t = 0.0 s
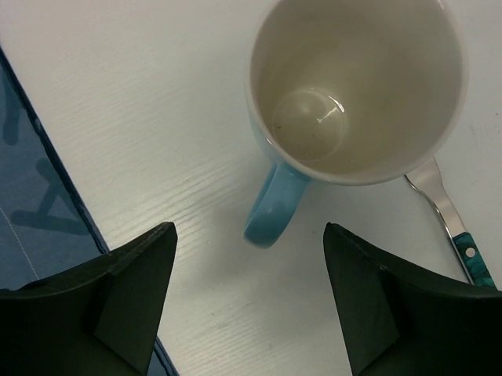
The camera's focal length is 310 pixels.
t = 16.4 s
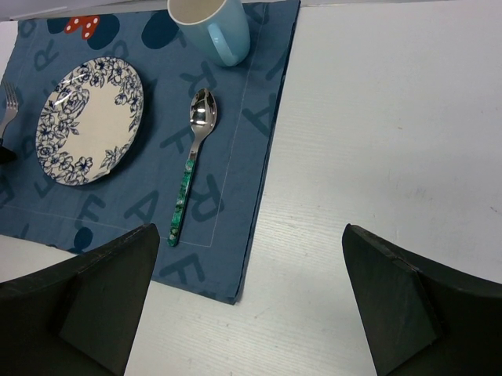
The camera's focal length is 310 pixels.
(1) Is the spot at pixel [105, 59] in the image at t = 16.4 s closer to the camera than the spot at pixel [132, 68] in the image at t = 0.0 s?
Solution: no
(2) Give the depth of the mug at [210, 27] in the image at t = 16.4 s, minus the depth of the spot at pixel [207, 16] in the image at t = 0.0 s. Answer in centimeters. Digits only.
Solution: 12.5
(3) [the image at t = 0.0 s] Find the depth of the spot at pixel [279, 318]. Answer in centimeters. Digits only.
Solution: 21.1
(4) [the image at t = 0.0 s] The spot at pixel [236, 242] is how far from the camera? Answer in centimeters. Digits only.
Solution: 21.3
